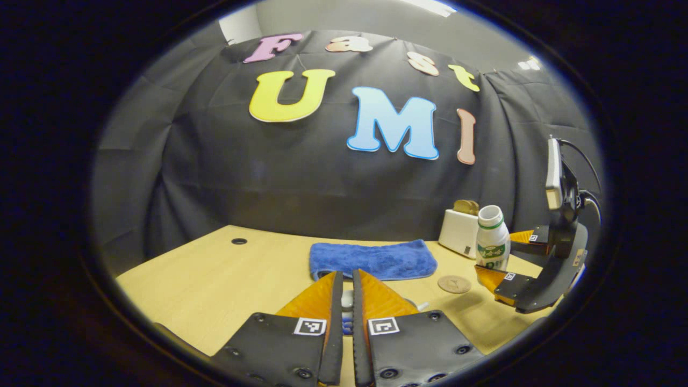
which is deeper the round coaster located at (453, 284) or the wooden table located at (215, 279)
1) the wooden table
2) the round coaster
2
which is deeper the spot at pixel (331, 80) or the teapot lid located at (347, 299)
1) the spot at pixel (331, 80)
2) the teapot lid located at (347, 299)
1
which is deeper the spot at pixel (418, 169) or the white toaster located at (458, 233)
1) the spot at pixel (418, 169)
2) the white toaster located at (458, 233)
1
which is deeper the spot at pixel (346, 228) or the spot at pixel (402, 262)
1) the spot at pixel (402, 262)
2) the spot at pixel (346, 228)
2
